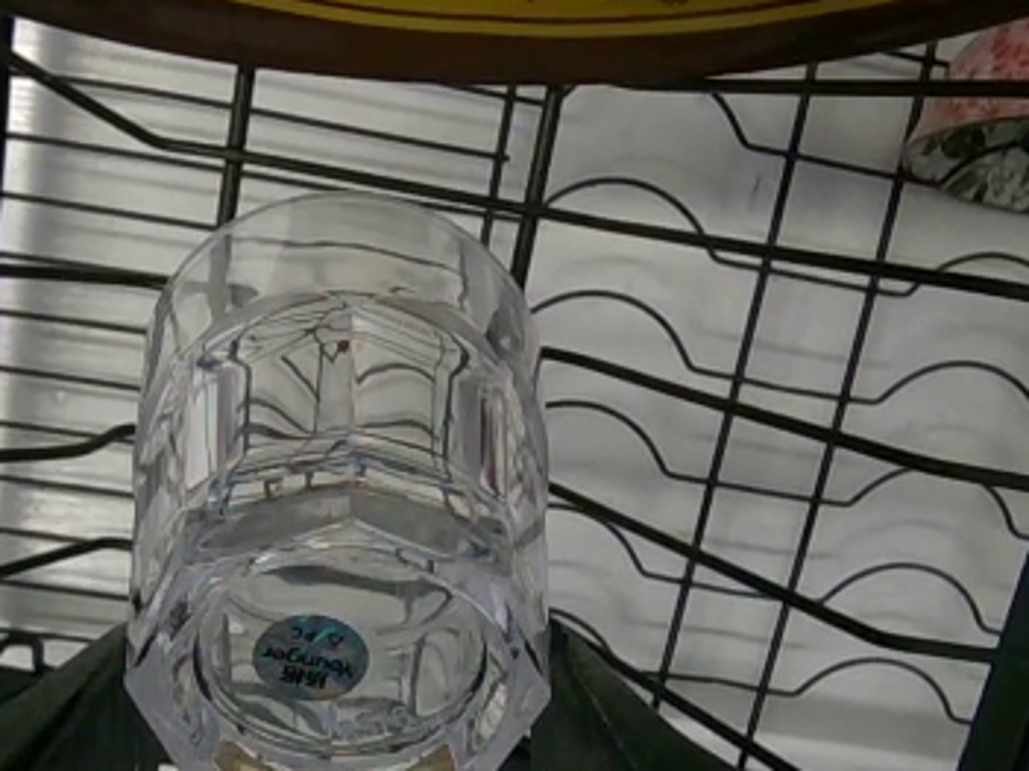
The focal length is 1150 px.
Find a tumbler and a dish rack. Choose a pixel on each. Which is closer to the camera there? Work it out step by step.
Tumbler: pixel (338, 505), depth ≈ 11.8 cm
Dish rack: pixel (801, 417), depth ≈ 38.0 cm
Comparison: 11.8 < 38.0
Closer to the camera: tumbler
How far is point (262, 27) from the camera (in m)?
0.169
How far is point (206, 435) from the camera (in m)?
0.128
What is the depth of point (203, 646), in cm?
12.1
